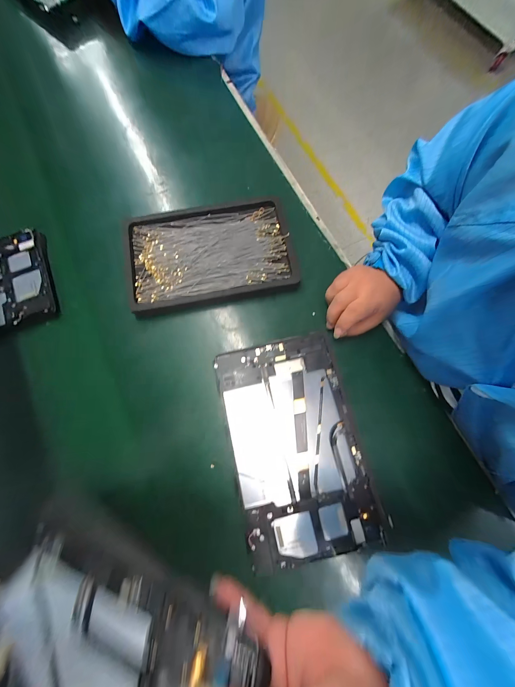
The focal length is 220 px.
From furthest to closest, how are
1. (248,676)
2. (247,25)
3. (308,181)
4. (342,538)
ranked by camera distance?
(308,181)
(247,25)
(342,538)
(248,676)

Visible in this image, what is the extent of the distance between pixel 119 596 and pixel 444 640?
20.0cm

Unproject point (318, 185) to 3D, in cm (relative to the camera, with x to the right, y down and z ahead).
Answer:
(36.3, -94.7, 132.3)

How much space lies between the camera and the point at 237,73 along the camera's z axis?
23.02 inches

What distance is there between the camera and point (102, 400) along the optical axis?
312 mm

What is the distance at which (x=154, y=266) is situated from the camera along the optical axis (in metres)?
0.32

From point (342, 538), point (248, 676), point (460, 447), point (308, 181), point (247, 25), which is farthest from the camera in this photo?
point (308, 181)

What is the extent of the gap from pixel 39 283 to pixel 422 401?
0.58 metres

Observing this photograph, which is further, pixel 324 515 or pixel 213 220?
pixel 213 220

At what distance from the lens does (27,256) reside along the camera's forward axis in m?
0.34

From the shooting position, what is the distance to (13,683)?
13.3 cm

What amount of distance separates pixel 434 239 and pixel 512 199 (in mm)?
105

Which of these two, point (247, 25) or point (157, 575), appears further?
point (247, 25)

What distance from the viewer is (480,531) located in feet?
0.85

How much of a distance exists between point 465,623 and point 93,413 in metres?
0.40

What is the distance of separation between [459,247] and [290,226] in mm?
219

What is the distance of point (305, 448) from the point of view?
0.26m

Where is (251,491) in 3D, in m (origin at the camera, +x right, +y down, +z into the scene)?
(-0.007, 0.170, 0.253)

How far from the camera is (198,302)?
0.32m

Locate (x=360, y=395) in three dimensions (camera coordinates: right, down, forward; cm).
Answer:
(14.1, 7.1, 30.1)

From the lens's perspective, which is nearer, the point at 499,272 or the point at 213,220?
the point at 499,272

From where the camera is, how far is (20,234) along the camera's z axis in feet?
1.12

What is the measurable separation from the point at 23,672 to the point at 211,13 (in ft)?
2.75
